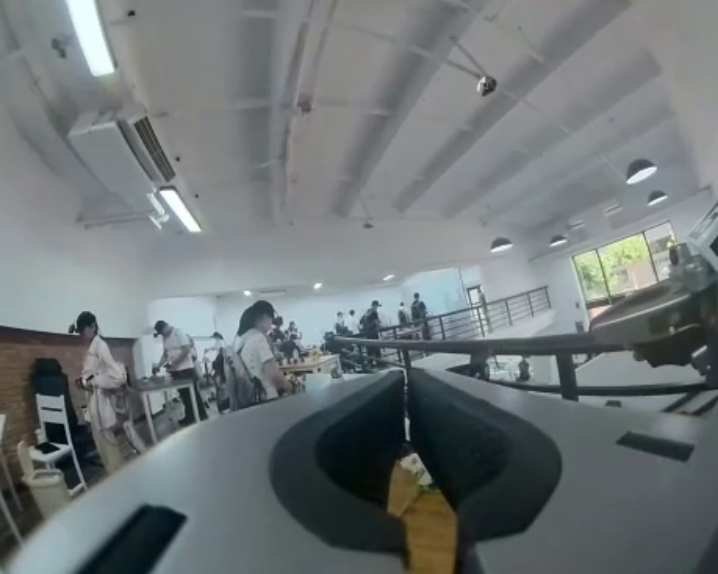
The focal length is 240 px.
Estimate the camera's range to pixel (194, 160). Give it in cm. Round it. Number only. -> 235
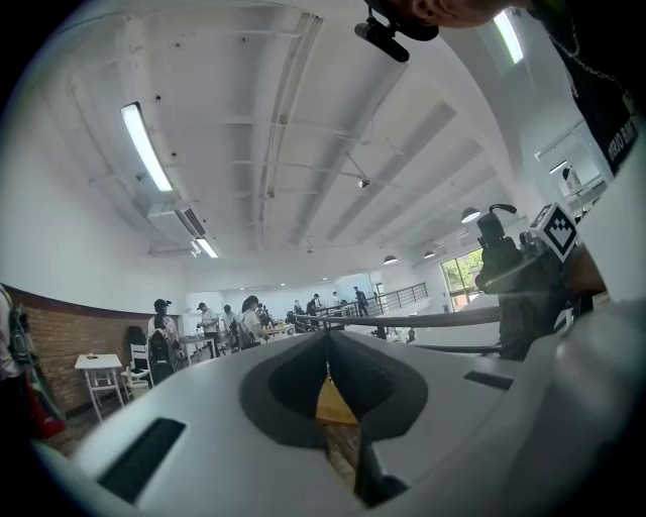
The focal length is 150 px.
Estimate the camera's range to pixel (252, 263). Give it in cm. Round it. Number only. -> 461
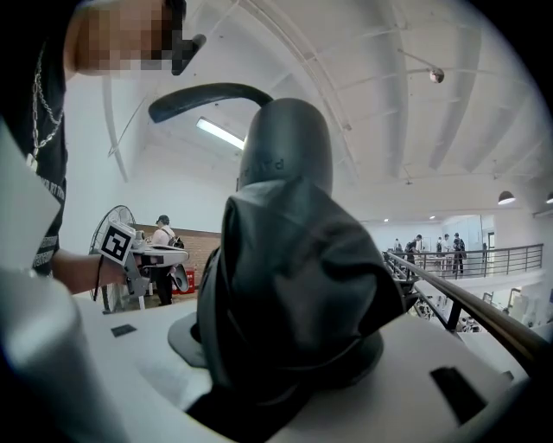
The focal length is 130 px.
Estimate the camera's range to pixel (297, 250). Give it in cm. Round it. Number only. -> 8
